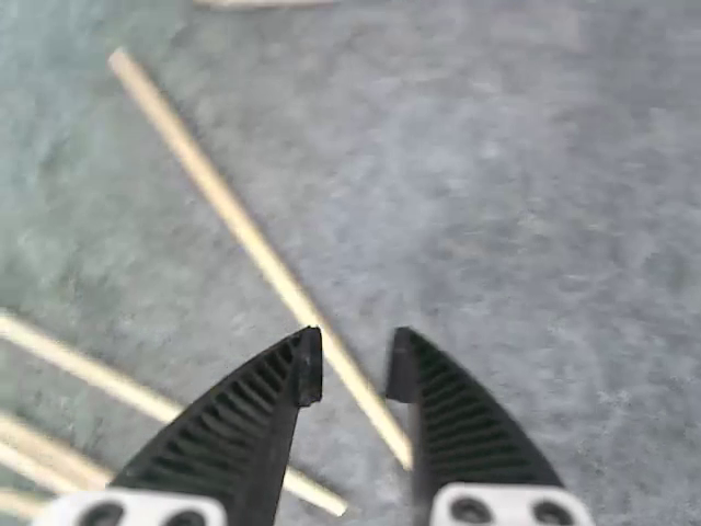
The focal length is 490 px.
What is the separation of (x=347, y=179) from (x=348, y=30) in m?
0.052

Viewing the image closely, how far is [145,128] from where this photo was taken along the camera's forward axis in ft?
0.591

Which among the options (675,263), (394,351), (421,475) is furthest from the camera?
(675,263)

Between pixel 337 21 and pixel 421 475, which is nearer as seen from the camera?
pixel 421 475

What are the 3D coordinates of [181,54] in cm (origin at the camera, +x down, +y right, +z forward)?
(-7.6, -6.5, 17.9)

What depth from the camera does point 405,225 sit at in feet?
0.573

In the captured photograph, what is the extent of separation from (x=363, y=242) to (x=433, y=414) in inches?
3.44

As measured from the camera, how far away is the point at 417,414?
0.099 metres

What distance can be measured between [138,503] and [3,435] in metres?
0.150

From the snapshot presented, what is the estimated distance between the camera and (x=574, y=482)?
0.173 meters

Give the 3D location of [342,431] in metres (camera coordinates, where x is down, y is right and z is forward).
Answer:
(0.060, -0.007, 0.178)

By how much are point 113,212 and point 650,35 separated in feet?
0.650

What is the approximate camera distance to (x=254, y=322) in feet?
0.587

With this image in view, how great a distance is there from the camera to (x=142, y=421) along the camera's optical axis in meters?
0.182

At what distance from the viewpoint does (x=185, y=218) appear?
0.180m

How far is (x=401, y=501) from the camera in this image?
0.177 meters

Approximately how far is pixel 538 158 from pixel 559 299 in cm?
4.9

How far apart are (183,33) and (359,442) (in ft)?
0.526

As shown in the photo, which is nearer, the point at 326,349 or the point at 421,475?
the point at 421,475

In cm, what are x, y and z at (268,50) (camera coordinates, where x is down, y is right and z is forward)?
(-7.6, -3.3, 17.7)

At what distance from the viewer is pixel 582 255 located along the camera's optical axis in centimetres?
17.1

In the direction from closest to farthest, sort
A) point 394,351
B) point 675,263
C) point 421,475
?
point 421,475 < point 394,351 < point 675,263

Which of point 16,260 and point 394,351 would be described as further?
point 16,260
